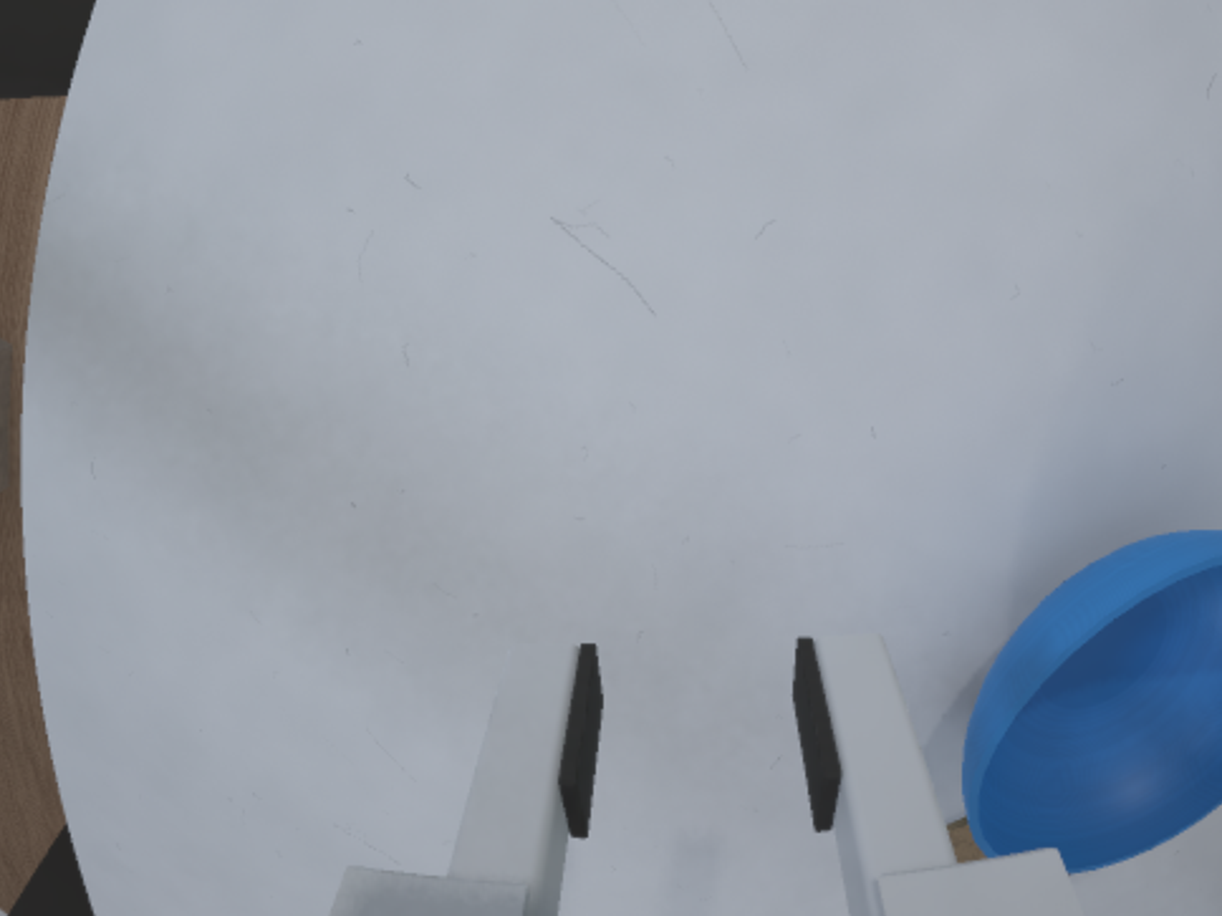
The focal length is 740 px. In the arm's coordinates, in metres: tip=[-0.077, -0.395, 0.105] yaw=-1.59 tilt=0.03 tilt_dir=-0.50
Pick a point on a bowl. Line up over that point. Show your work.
Bowl: pixel (1142, 697)
Where the gripper would land: (685, 452)
Gap right in the image ≈ 0.167 m
Gap up in the image ≈ -0.102 m
Image right, in the arm's axes = (cos(yaw), sin(yaw)) = (cos(-1.59), sin(-1.59)) = (-0.019, -1.000)
Image up, in the arm's axes = (-sin(yaw), cos(yaw)) = (1.000, -0.019)
Move = gap right × image right + gap up × image up = 0.167 × (-0.019, -1.000) + (-0.102) × (1.000, -0.019) = (-0.105, -0.165) m
New position = tip + move = (-0.077, -0.395) + (-0.105, -0.165) = (-0.182, -0.560) m
Length of the move = √((-0.105)² + (-0.165)²) = 0.196 m
Lined up before moving (within 0.02 m)? 0.196 ≥ 0.02, so no
